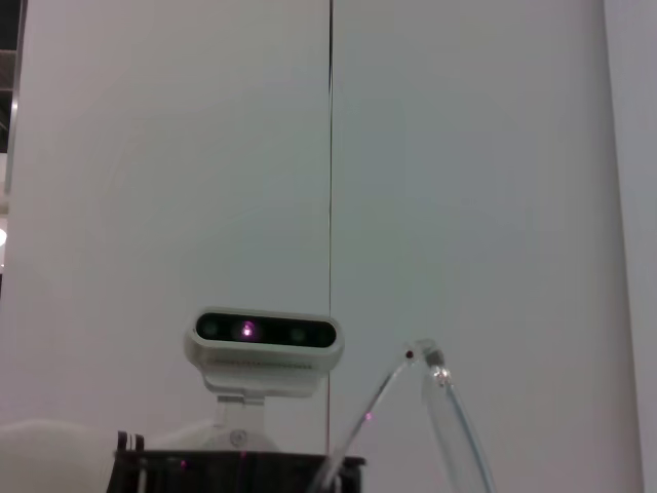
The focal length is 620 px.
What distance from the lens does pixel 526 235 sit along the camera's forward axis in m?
0.663

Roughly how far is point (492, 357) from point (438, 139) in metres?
0.247

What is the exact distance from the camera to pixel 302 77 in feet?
2.309

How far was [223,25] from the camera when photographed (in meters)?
0.709

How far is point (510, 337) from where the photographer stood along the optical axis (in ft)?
2.146

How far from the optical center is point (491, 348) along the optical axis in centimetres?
65.6

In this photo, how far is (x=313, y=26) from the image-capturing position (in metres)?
0.713

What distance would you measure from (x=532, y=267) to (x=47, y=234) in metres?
0.511

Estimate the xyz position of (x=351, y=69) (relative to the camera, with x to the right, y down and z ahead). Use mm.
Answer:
(18, -201, 702)

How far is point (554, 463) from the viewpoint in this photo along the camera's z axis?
2.121ft

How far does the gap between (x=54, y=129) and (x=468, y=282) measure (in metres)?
0.479

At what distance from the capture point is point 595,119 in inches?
27.82

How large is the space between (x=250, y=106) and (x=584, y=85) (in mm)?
377

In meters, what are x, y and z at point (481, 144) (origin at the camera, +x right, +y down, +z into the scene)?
(0.165, -0.117, 0.702)

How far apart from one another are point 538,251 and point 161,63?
461 millimetres

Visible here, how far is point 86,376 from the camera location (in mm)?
635

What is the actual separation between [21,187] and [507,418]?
22.19 inches

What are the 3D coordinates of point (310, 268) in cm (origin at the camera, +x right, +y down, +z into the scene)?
(-2.7, 2.2, 66.0)
